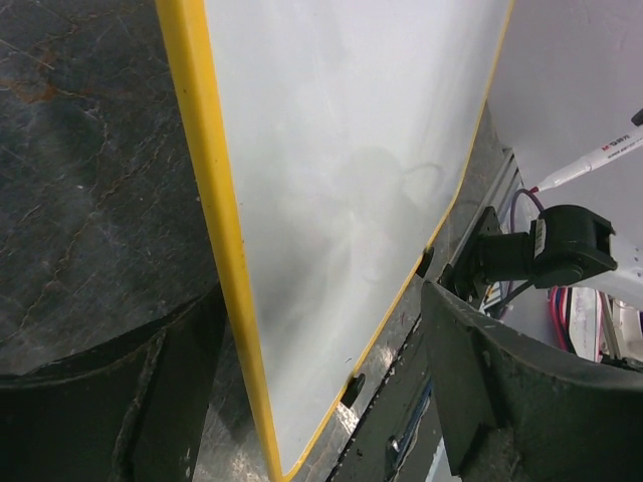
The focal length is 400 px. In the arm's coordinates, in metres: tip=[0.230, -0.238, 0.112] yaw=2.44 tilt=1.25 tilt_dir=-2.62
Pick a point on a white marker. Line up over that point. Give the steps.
White marker: pixel (593, 161)
Where the gripper would land: (310, 294)
Error right in the picture ≈ 0.147 m
Error up in the picture ≈ 0.080 m
Picture right, in the arm's axes = (cos(yaw), sin(yaw)) = (cos(2.44), sin(2.44)) = (-0.764, 0.645)
Picture up, in the arm's axes = (-sin(yaw), cos(yaw)) = (-0.645, -0.764)
Move = error right × picture right + error up × picture up = 0.147 × (-0.764, 0.645) + 0.080 × (-0.645, -0.764) = (-0.164, 0.034) m
Goal = tip + move = (0.230, -0.238) + (-0.164, 0.034) = (0.066, -0.204) m
Length of the move = √((-0.164)² + 0.034²) = 0.167 m
Already lined up (within 0.02 m)? 0.167 ≥ 0.02, so no
